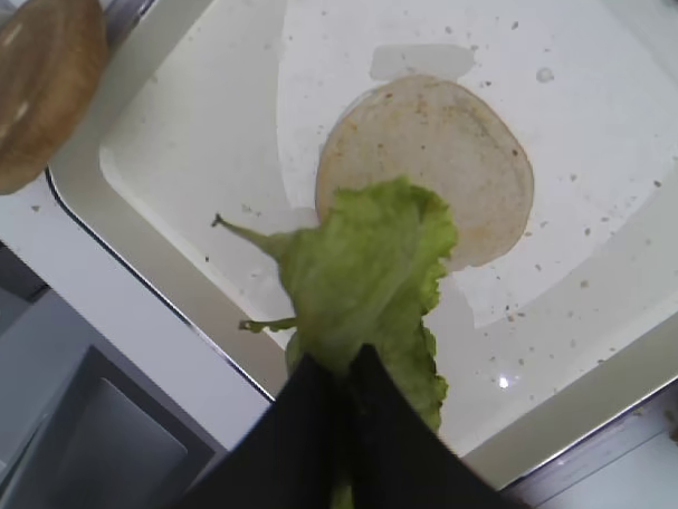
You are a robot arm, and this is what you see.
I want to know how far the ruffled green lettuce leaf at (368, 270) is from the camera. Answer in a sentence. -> Measured from the camera, the ruffled green lettuce leaf at (368, 270) is 11.4 centimetres away.
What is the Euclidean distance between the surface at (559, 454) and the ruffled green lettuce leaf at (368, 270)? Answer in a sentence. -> The distance from the surface at (559, 454) to the ruffled green lettuce leaf at (368, 270) is 18.6 centimetres.
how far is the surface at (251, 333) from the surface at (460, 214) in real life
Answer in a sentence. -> Going straight from the surface at (460, 214) to the surface at (251, 333) covers 11.8 centimetres.
